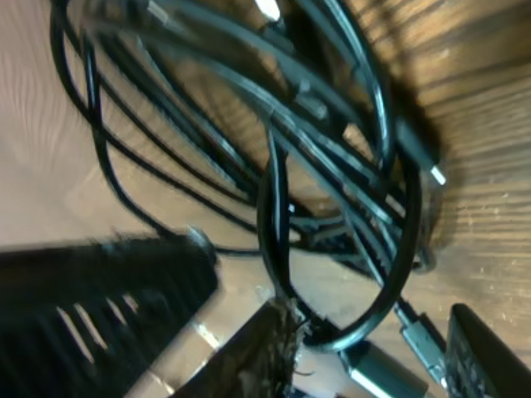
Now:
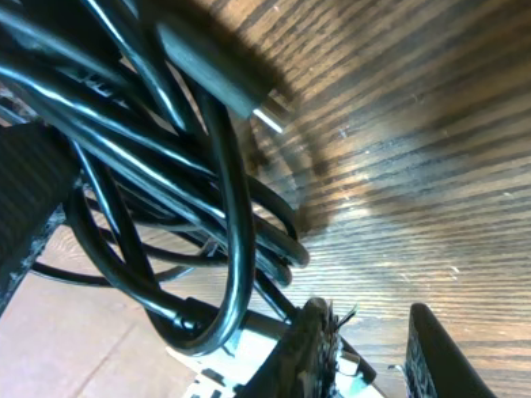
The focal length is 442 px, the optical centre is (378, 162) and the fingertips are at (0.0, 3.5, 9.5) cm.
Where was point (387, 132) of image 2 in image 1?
[529, 185]
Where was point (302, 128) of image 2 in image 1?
[455, 170]
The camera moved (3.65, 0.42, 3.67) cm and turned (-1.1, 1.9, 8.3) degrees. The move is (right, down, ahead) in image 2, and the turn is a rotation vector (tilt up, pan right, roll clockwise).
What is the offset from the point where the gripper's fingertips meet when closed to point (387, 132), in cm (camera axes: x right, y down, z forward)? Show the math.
In image 1: (529, 185)
Lens distortion: small
Corrected for the turn = (529, 185) rotated by (1.1, -1.9, -8.3) degrees = (514, 156)
Shift in x = 514 − 387 = 127 px
Pixels from centre = 514 − 378 = 136 px
Depth = (focal length × move right − pixels from centre × move ahead) / shift = (442 × 3.65 − 136 × 3.67) / 127 = (1613.3 − 499.12) / 127 = 1114.18 / 127 = 8.8 cm
Right of the camera = (x − centre x) × depth / focal length = (387 − 378) × 8.8 / 442 = 0.2 cm
Down from the camera = (y − centre y) × depth / focal length = (132 − 162) × 8.8 / 442 = -0.6 cm
Offset = (right, down, depth) − fingertips = (0.2, -0.6, 8.8) − (0.0, 3.5, 9.5) = (0.2, -4.1, -0.7) cm
Is that point where the fingertips would close? no
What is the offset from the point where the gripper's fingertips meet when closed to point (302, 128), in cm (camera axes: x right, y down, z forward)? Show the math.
In image 1: (455, 170)
Lens distortion: small
Corrected for the turn = (455, 170) rotated by (1.1, -1.9, -8.3) degrees = (440, 151)
Shift in x = 440 − 302 = 138 px
Pixels from centre = 440 − 378 = 62 px
Depth = (focal length × move right − pixels from centre × move ahead) / shift = (442 × 3.65 − 62 × 3.67) / 138 = (1613.3 − 227.54) / 138 = 1385.76 / 138 = 10.0 cm
Right of the camera = (x − centre x) × depth / focal length = (302 − 378) × 10.0 / 442 = -1.7 cm
Down from the camera = (y − centre y) × depth / focal length = (128 − 162) × 10.0 / 442 = -0.8 cm
Offset = (right, down, depth) − fingertips = (-1.7, -0.8, 10.0) − (0.0, 3.5, 9.5) = (-1.7, -4.3, 0.5) cm
Is that point where the fingertips would close? no
